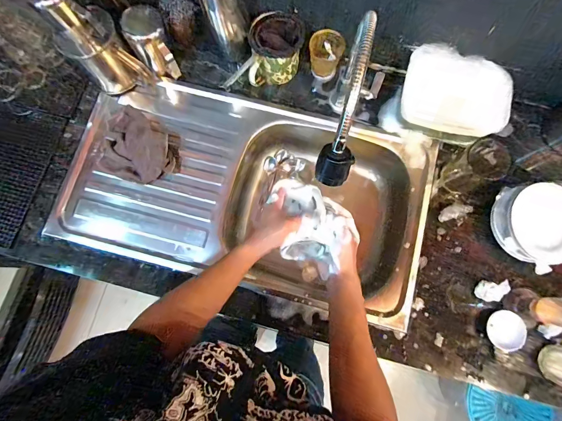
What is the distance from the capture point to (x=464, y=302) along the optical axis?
60.8 centimetres

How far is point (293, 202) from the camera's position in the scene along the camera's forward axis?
0.549 metres

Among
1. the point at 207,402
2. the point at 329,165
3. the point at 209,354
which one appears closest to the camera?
the point at 207,402

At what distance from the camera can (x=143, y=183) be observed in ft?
2.128

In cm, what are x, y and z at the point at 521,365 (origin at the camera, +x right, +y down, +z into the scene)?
(44.9, 28.9, 58.8)

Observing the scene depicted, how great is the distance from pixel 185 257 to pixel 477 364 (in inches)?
23.37

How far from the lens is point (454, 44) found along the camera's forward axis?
1.987 ft

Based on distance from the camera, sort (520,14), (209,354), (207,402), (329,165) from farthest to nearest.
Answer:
1. (520,14)
2. (329,165)
3. (209,354)
4. (207,402)

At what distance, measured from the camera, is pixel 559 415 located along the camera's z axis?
109.0 centimetres

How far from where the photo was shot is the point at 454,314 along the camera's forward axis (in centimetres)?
60.6

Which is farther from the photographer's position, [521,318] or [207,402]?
[521,318]

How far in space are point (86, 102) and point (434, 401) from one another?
1.789 metres

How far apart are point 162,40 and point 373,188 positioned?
565mm

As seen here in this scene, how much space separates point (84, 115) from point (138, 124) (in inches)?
6.42

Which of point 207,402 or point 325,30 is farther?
point 325,30

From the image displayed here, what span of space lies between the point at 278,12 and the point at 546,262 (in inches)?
27.75

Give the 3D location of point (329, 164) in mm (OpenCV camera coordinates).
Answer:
(69, -65, 442)

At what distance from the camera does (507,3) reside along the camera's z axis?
1.797 feet

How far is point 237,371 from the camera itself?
357 mm

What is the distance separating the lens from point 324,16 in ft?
2.067

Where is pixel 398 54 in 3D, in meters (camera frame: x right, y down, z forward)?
(0.242, -0.321, 0.647)

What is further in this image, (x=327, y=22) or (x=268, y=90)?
(x=268, y=90)

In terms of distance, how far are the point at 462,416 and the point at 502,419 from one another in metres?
0.275
